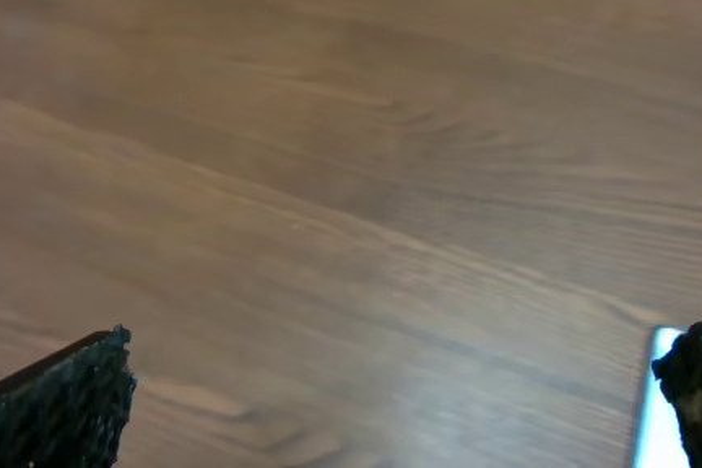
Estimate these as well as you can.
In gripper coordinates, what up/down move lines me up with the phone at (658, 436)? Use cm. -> down 25.2 cm
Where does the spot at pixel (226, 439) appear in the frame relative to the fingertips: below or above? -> below
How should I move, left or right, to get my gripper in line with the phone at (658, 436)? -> right
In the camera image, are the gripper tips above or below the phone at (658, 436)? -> above
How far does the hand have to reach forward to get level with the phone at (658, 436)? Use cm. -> about 17.9 cm
